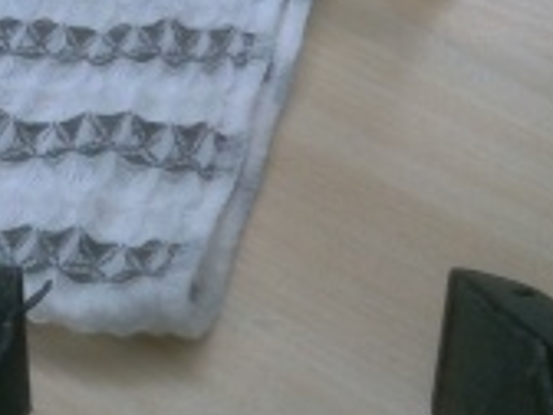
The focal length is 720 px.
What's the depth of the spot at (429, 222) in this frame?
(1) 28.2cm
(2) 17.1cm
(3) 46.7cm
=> 2
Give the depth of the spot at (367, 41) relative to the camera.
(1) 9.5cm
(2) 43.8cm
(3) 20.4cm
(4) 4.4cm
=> 3
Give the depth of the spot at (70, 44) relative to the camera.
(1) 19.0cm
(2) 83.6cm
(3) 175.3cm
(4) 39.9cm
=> 1
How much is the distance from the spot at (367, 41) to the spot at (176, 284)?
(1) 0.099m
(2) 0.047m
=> 1
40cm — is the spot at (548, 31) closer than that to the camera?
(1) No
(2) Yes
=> 2
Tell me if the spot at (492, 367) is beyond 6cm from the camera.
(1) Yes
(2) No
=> 1
